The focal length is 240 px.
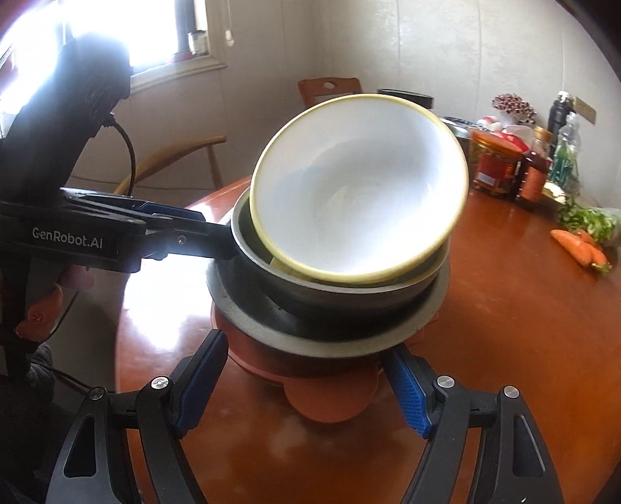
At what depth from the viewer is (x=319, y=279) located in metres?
0.096

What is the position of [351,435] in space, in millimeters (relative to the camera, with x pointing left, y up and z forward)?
(-25, -108, 113)

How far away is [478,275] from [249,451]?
0.245 metres

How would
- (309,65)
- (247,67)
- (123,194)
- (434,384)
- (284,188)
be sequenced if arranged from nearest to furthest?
(434,384), (284,188), (123,194), (247,67), (309,65)

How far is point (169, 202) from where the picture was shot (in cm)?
86.7

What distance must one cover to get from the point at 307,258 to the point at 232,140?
3.550 feet

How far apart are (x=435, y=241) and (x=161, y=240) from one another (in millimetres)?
108

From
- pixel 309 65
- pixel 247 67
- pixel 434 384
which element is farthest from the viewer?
pixel 309 65

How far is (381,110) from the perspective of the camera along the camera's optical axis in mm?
115

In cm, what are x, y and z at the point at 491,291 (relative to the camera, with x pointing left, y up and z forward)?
(-17.3, -3.5, 18.6)

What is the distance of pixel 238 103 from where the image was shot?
91.4cm

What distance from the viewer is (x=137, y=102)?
589 mm

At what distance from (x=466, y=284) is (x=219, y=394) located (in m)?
0.225

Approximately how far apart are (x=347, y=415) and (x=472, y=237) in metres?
0.249

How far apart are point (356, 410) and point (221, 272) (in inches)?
3.99

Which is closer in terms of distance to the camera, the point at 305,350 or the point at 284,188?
the point at 305,350

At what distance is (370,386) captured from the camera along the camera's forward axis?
0.357 ft

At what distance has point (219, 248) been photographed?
0.396ft

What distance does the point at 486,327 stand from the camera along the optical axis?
6.24 inches

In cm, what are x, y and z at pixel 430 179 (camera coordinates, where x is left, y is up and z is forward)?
(-5.6, 3.4, 10.1)

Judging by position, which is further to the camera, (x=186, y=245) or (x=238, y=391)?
(x=238, y=391)

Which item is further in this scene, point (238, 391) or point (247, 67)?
point (247, 67)

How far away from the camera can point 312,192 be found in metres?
0.129
